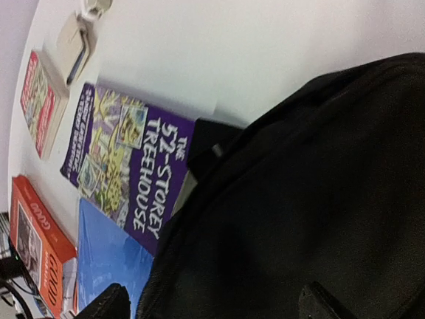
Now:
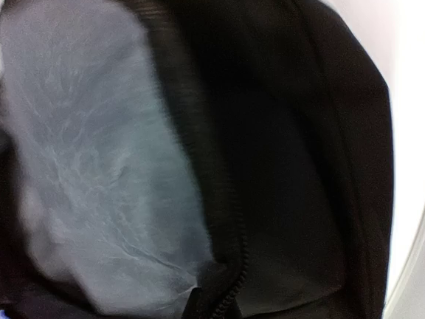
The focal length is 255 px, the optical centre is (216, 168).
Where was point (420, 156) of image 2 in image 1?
out of view
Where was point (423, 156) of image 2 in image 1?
out of view
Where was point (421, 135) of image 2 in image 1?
out of view
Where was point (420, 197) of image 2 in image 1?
out of view
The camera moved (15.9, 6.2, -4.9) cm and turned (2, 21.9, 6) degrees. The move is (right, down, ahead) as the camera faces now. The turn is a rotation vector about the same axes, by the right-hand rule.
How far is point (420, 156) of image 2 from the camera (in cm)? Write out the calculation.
Match in image 1: out of view, so can't triangulate
Depth ~ 20.4 cm
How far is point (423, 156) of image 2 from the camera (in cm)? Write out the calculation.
Match in image 1: out of view, so can't triangulate
Depth ~ 20.4 cm
